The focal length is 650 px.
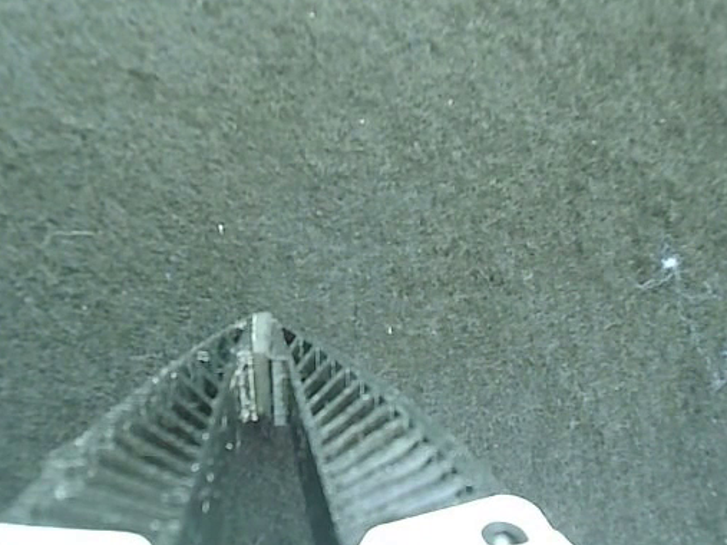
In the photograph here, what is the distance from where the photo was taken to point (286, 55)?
14.8 centimetres

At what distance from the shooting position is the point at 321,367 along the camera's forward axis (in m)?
0.11

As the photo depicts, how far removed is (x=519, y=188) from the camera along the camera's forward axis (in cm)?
16.2

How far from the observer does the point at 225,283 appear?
149 millimetres

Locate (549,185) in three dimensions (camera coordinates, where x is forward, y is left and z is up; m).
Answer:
(0.163, -0.046, 0.021)

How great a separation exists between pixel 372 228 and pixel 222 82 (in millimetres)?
49

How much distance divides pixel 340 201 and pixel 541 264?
5.2 cm

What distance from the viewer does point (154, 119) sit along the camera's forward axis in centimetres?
14.3

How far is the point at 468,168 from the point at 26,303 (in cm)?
10.6

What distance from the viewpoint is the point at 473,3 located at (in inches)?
6.11

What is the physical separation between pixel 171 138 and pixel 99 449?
0.255 feet

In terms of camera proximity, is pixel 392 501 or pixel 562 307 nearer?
pixel 392 501

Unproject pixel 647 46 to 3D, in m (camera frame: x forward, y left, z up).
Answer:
(0.163, -0.070, 0.056)

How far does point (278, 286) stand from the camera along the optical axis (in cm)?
15.4

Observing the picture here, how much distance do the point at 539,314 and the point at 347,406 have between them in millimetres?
77

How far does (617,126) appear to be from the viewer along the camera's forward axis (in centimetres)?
16.4

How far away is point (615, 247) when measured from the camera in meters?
0.17

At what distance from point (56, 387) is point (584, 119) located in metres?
0.14

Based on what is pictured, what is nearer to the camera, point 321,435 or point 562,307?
point 321,435

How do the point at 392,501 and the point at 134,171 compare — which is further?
the point at 134,171

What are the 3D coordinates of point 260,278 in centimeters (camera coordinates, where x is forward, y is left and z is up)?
(15.2, 2.4, -0.2)
